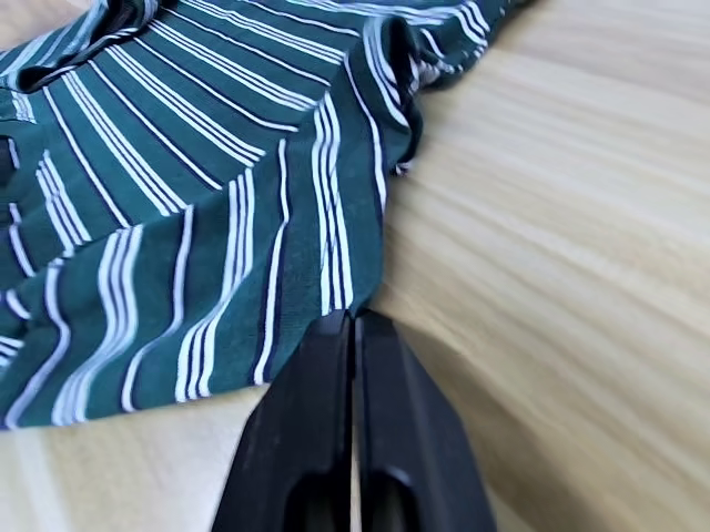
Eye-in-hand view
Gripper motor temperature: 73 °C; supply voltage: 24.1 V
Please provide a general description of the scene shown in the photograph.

A dark green piece of fabric with white and navy stripes lies loosely folded on a light surface with a wood-grain pattern. The black jaws of a gripper extend from the bottom of the view and meet the edge of the fabric.

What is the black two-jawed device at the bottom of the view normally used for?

It is normally used for grasping and holding objects.

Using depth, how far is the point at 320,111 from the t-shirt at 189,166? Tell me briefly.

The point at 320,111 and the t-shirt at 189,166 sit about 7.7 cm from each other.

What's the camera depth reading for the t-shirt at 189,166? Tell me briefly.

The distance between the lens and the t-shirt at 189,166 is 17.1 cm.

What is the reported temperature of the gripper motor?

73 °C.

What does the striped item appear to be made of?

Soft woven or knitted fabric.

